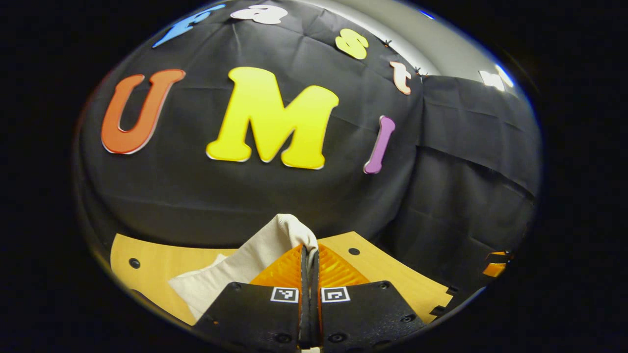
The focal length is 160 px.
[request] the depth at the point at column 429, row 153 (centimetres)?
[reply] The point at column 429, row 153 is at a depth of 73.6 centimetres.
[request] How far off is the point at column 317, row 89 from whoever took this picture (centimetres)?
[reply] From the viewpoint of this photo, the point at column 317, row 89 is 43.8 centimetres away.
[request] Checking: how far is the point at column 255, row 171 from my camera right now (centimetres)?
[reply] Seen from the camera, the point at column 255, row 171 lies at a depth of 43.9 centimetres.
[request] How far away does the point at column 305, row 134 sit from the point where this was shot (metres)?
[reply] Relative to the camera, the point at column 305, row 134 sits at a depth of 0.473 metres.
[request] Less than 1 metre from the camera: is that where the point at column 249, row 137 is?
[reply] Yes.
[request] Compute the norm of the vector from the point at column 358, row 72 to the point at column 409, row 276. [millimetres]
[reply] The point at column 358, row 72 and the point at column 409, row 276 sit about 982 millimetres from each other.
